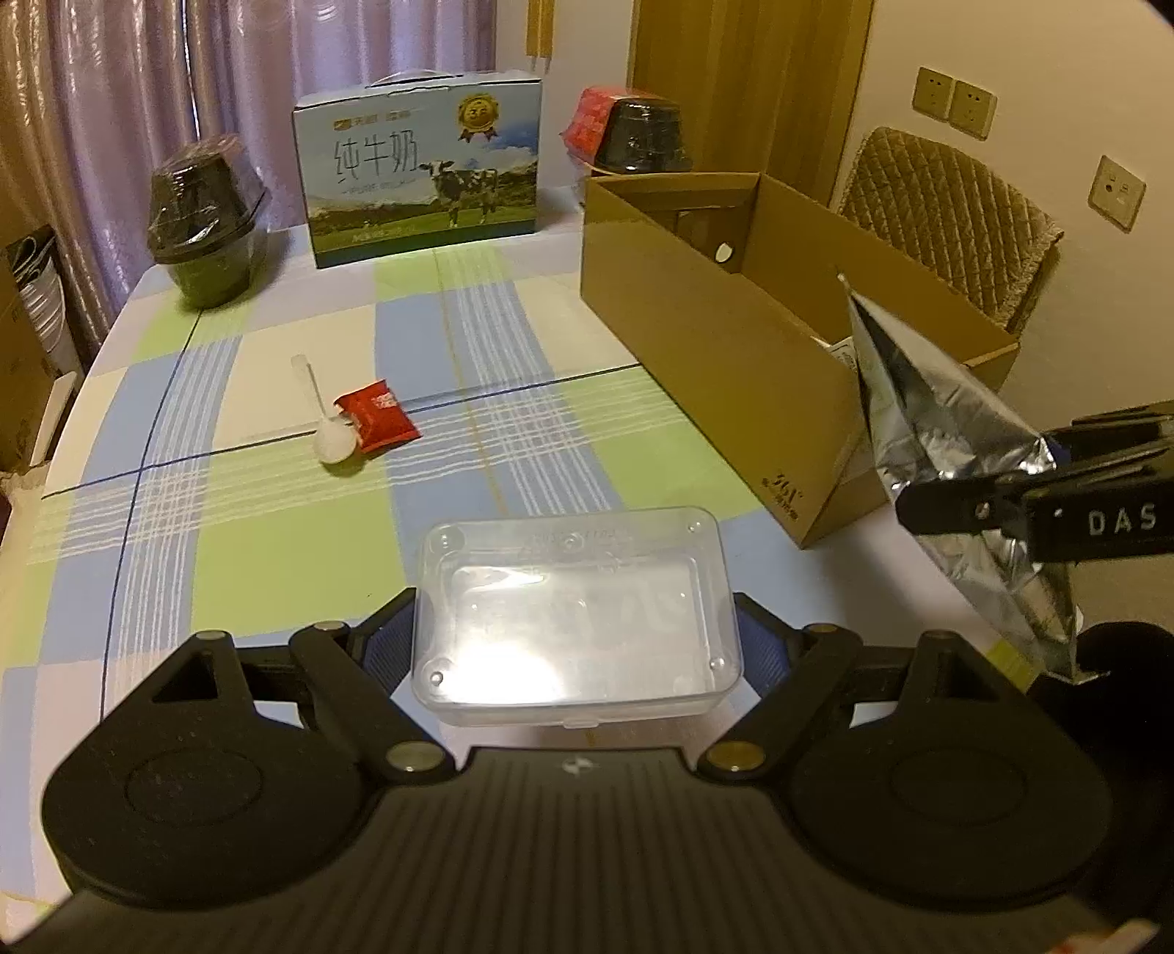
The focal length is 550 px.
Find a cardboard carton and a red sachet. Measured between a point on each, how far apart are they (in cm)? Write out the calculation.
Cardboard carton: pixel (711, 273), depth ~ 33.3 cm
Red sachet: pixel (381, 422), depth ~ 38.2 cm
Offset in the image plane ~ 24.8 cm
Depth offset = 38.2 - 33.3 = 4.9 cm
Total distance = sqrt(offset in the image plane**2 + depth offset**2) = sqrt(24.8**2 + 4.9**2) = 25.3 cm
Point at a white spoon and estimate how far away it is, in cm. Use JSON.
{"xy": [336, 439], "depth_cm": 37.8}
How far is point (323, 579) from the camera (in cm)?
30.3
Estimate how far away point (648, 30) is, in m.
0.621
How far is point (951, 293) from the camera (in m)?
0.359
